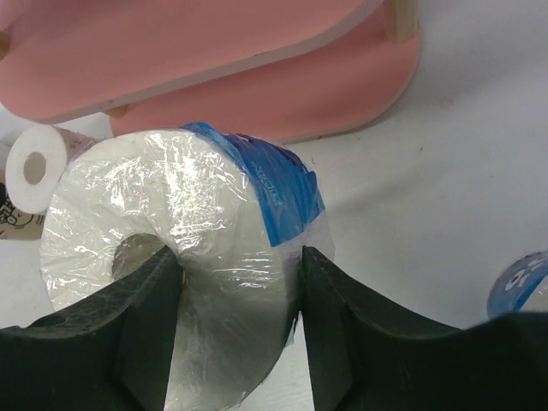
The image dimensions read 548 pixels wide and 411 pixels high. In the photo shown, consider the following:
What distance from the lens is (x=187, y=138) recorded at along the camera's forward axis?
12.4 centimetres

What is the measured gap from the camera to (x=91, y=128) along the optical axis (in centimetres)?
54.8

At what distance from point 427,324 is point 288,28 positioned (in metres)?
0.213

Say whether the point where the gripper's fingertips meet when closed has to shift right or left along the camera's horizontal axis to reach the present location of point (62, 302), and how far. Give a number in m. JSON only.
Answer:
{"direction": "left", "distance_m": 0.074}

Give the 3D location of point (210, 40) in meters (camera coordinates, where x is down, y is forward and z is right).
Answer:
(-0.115, 0.256, -0.045)

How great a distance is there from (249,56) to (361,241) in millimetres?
231

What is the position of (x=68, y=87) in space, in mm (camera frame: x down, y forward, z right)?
(-100, 301, -174)

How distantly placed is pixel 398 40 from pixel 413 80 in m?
0.046

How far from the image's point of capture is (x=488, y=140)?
1.210 feet

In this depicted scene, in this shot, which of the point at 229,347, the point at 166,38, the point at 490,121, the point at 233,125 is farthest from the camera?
the point at 233,125

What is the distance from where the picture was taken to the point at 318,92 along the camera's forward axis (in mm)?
401

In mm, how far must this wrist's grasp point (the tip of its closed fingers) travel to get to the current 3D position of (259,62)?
154

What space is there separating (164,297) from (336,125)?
0.322 meters

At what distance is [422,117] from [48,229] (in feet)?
1.185

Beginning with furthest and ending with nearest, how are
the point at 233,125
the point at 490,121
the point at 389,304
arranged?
the point at 233,125
the point at 490,121
the point at 389,304

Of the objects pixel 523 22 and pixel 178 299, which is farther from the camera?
pixel 523 22

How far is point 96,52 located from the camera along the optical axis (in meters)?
0.294

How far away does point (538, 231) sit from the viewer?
347 millimetres

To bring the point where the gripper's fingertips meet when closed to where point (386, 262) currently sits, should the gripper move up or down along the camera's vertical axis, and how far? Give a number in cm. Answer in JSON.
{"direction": "down", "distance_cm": 4.0}

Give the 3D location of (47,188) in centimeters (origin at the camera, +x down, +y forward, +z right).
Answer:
(-1.9, 40.9, -26.2)

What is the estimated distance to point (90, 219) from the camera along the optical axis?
0.139 m

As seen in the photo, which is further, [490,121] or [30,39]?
[490,121]

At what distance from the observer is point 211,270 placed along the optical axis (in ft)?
0.415

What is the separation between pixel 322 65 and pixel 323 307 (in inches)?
13.97

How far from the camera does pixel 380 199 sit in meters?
0.395

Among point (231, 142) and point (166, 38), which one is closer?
point (231, 142)

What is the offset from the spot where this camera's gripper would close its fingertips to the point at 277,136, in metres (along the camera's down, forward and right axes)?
(-0.094, 0.264, 0.017)
